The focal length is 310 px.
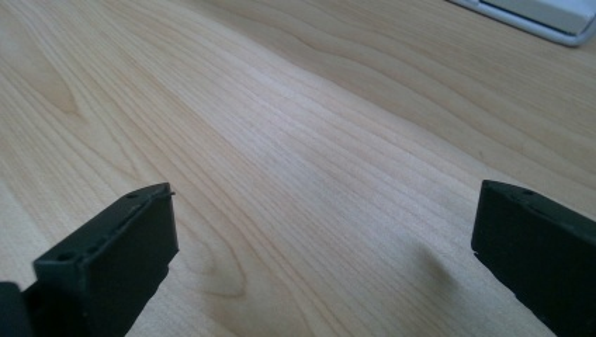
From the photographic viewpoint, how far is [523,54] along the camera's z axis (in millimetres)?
154

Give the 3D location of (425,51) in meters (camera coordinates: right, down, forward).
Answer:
(0.066, -0.061, 0.158)

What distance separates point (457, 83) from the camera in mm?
146

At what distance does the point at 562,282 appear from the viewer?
0.06m

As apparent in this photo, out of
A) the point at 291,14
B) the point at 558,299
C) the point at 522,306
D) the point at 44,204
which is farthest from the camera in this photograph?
the point at 291,14

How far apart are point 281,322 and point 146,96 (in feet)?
0.39

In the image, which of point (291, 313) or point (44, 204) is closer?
point (291, 313)

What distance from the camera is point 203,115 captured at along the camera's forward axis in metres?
0.14

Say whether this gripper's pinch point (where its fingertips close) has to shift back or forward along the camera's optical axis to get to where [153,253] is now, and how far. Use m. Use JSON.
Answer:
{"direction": "back", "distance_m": 0.040}

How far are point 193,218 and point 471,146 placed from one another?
11.8cm

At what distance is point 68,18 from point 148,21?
4.9cm

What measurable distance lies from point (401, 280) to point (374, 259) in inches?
0.43

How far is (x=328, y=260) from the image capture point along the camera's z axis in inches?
4.27

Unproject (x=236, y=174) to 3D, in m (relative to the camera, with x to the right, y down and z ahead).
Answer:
(-0.025, 0.003, 0.126)

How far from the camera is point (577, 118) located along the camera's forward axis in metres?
0.13

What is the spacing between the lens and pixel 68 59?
0.535 ft

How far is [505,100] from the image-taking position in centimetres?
14.0

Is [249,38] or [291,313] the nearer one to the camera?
[291,313]

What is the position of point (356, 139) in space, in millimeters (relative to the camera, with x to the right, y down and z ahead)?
(25, -12, 133)

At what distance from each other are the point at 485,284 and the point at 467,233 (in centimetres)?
1.8

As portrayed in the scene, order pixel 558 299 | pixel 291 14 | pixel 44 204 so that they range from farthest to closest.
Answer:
pixel 291 14
pixel 44 204
pixel 558 299

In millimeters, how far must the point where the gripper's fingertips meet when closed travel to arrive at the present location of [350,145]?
29

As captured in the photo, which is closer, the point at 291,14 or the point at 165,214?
the point at 165,214

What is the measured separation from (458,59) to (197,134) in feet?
0.44

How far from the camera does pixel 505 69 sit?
0.15m

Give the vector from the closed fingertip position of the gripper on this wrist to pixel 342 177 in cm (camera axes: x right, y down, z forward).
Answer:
(0.9, -0.3, 1.2)

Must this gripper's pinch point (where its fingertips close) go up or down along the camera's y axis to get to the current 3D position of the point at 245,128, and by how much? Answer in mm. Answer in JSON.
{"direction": "up", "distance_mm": 24}
